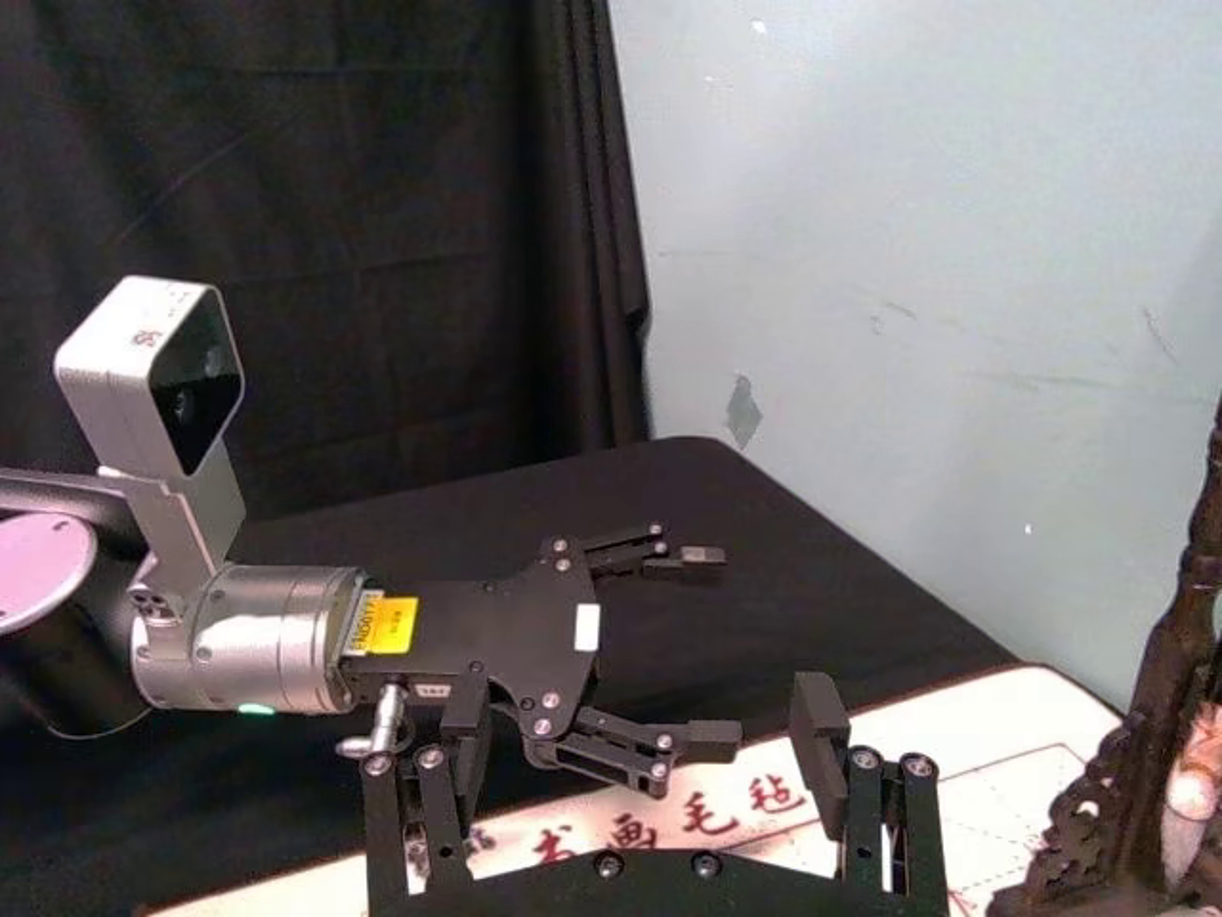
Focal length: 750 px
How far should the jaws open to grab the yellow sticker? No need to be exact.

21 mm.

